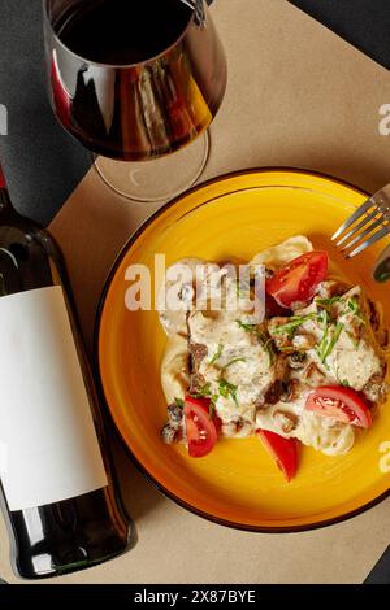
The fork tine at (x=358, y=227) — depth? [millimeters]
845 millimeters
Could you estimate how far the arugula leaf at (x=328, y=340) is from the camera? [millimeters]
823 millimeters
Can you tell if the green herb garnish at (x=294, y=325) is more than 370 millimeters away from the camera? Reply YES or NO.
YES
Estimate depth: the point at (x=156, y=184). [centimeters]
88.9 centimeters
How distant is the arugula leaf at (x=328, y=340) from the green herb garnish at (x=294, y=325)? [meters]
0.028 meters
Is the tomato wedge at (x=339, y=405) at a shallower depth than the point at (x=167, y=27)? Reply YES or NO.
NO
